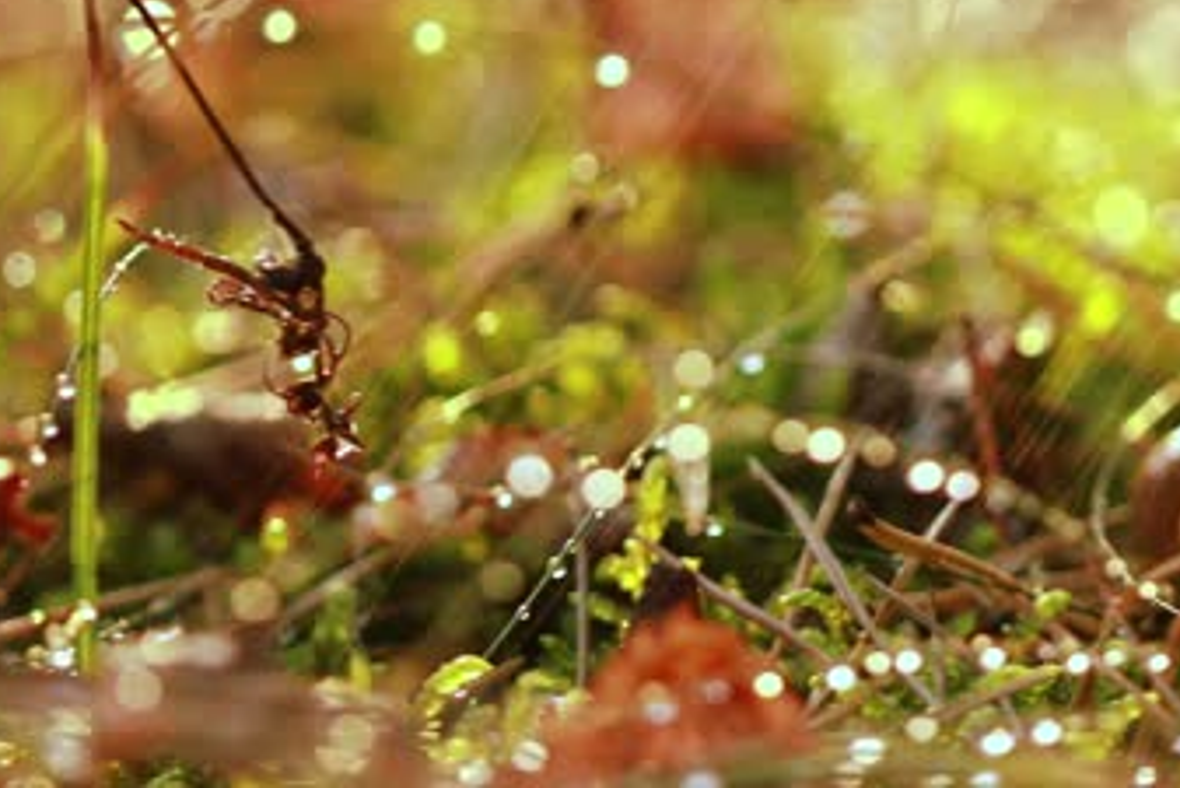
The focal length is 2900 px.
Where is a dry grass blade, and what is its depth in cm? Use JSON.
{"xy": [744, 607], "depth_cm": 33.6}
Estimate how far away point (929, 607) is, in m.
0.36
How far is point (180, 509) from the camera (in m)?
0.43
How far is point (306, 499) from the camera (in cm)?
42.8
